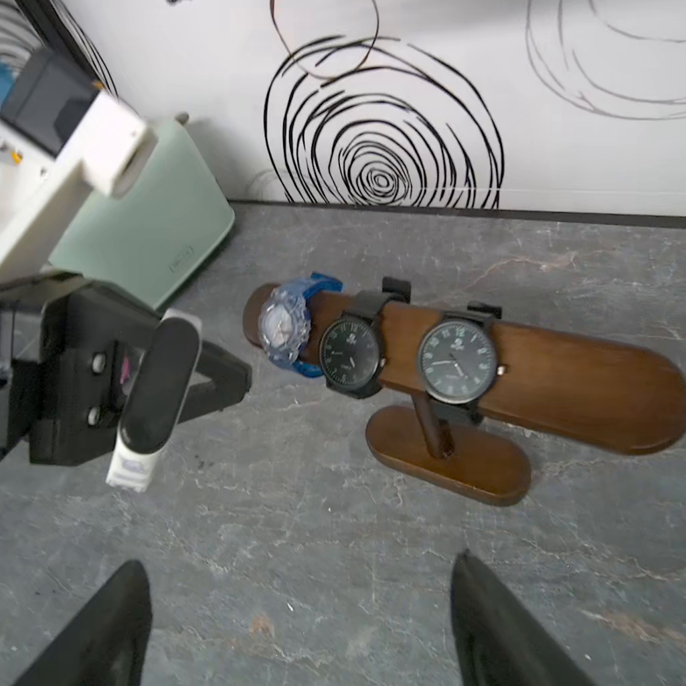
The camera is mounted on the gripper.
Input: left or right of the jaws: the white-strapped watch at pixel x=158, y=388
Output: left
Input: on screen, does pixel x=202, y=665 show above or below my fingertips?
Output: Below.
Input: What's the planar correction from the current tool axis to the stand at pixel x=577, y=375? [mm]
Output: 125 right; 24 down
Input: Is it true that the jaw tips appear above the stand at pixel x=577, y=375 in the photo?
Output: No.
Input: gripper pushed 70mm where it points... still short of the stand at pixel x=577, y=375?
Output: Yes.
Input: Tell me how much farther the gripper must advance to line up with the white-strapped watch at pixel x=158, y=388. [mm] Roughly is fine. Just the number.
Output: 69
